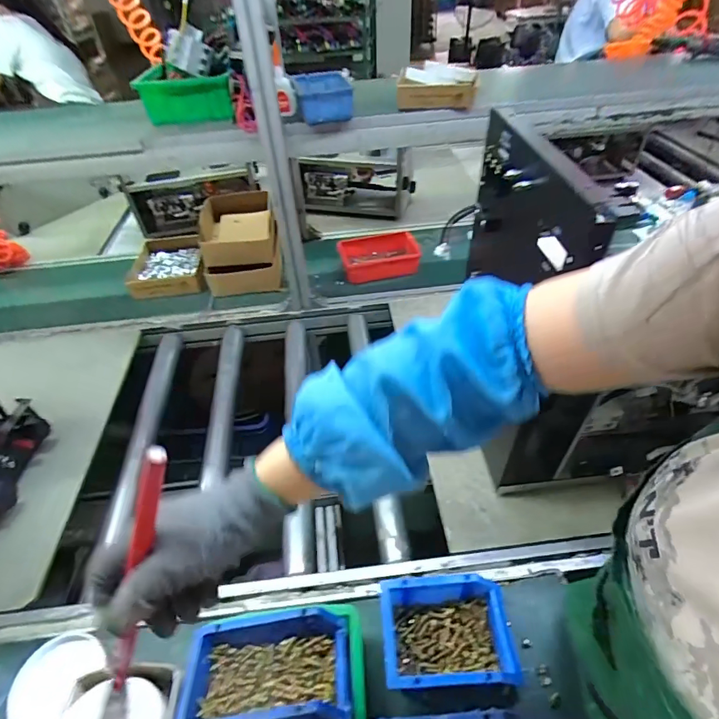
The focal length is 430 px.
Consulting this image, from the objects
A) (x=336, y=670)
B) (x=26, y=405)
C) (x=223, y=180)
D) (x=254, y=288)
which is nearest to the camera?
(x=336, y=670)

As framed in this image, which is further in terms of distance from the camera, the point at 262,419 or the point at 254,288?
the point at 262,419

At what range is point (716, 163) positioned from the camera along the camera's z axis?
1593 millimetres

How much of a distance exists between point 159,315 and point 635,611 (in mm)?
1062

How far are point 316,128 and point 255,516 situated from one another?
68.3cm

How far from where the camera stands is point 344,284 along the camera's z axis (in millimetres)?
1061

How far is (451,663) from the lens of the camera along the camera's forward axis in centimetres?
49.9

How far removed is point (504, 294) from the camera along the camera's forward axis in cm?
30.1

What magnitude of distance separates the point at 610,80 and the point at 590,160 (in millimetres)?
380

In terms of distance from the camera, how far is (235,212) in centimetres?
114.4

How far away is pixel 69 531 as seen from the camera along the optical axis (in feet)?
2.92

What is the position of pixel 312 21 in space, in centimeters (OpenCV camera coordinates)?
(-17.2, -123.6, 156.9)

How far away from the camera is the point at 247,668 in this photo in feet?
1.53

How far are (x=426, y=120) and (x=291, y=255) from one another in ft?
1.19

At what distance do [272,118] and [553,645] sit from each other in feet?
2.84

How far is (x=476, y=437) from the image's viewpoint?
1.039 feet

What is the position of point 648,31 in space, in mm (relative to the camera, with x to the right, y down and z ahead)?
(779, -884, 1156)

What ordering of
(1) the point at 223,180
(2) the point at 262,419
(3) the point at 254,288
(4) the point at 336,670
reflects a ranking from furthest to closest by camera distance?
1. (2) the point at 262,419
2. (1) the point at 223,180
3. (3) the point at 254,288
4. (4) the point at 336,670

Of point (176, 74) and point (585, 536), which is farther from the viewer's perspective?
point (176, 74)

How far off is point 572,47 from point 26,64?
80.47 inches

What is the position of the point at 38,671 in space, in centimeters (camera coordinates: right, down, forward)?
(-38.6, 37.6, 51.6)

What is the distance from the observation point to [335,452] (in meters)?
0.29
